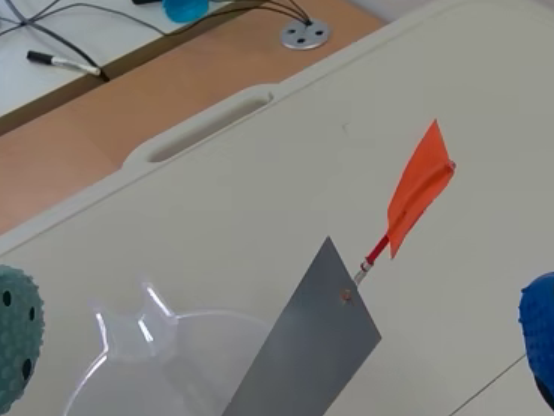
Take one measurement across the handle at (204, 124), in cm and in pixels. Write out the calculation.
Actual size: about 13.1 cm
Edge pixels: (125, 167), (275, 87)
Apparent size = sqrt((275 - 125)^2 + (167 - 87)^2) = 170 px
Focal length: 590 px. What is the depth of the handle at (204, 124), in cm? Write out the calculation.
Depth = focal length * actual size / apparent size = 590 * 13.1 / 170 = 45.5 cm
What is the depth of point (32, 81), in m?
0.848
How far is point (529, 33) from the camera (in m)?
0.454
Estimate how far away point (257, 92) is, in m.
0.458
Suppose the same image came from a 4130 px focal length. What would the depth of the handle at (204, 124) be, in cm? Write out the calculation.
Depth = focal length * actual size / apparent size = 4130 * 13.1 / 170 = 318.3 cm
